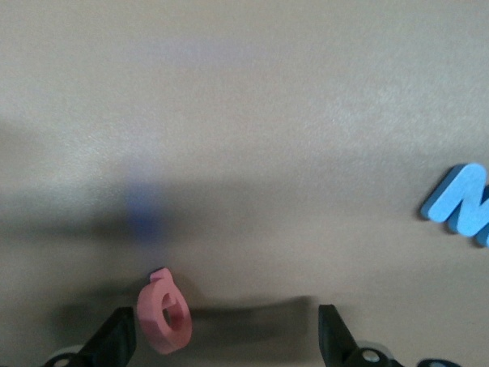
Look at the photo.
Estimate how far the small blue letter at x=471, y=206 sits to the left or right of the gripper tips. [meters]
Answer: 0.112 meters right to line up with the small blue letter at x=471, y=206.
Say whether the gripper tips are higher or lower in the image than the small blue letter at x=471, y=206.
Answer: In the image, the gripper tips appear lower than the small blue letter at x=471, y=206.
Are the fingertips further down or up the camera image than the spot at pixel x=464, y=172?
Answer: The fingertips are further down in the camera image.
